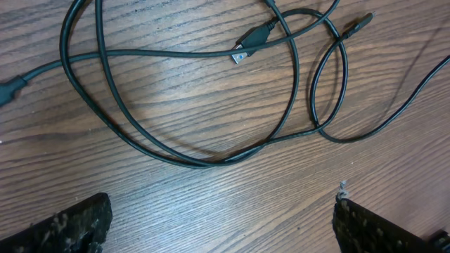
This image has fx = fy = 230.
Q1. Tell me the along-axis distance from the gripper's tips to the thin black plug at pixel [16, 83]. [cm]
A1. 7.8 cm

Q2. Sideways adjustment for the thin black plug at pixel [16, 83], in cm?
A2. Left: 14.0 cm

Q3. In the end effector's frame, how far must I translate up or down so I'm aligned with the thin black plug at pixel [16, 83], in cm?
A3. Up: 3.1 cm

